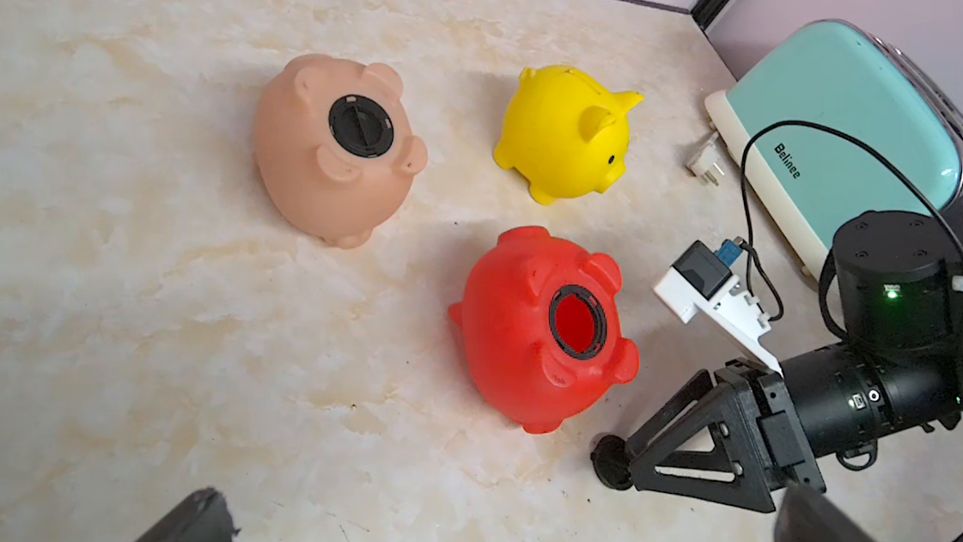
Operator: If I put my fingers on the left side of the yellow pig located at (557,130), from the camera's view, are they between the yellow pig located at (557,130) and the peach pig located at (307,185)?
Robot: yes
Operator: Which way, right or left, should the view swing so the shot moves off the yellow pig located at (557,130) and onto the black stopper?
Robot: left
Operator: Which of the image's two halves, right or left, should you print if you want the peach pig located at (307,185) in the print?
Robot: left
